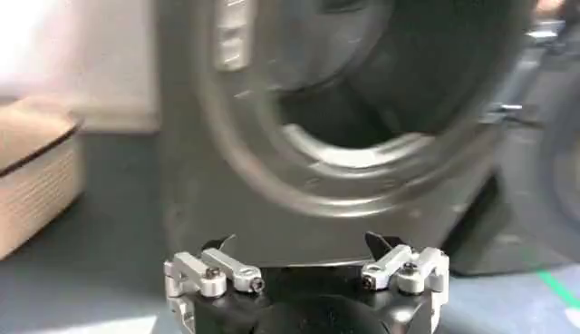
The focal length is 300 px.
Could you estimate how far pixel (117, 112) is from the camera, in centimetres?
Roughly 106.2 centimetres
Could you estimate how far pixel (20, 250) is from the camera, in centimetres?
Roughly 64.7 centimetres
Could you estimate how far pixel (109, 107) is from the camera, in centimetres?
Roughly 105.0 centimetres
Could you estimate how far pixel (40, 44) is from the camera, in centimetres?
Roughly 89.5 centimetres
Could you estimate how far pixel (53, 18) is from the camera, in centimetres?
Roughly 87.2 centimetres
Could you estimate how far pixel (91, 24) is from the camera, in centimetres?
Roughly 90.5 centimetres
